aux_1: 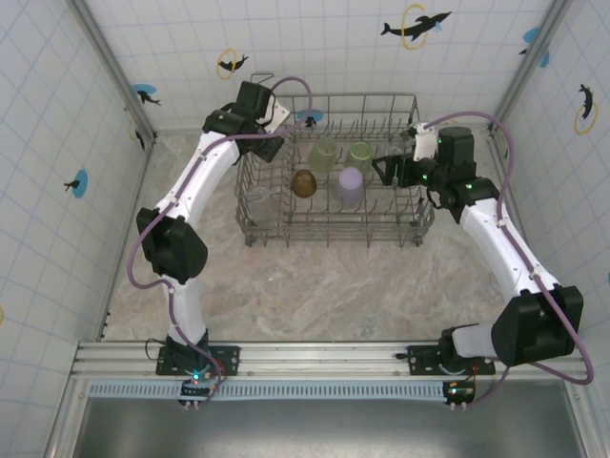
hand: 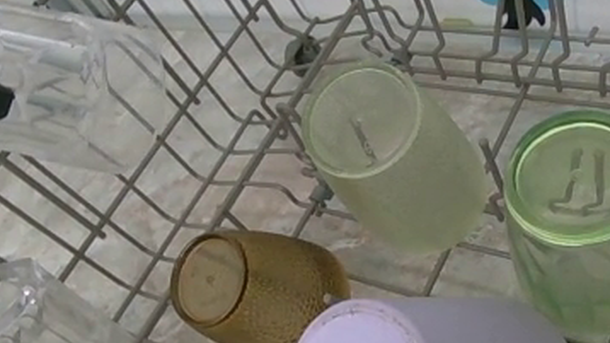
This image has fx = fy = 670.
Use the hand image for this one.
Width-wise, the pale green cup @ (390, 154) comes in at 7 cm.
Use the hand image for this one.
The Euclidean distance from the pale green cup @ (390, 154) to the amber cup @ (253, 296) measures 10 cm.
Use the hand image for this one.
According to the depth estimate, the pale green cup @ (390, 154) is 31 cm from the camera.
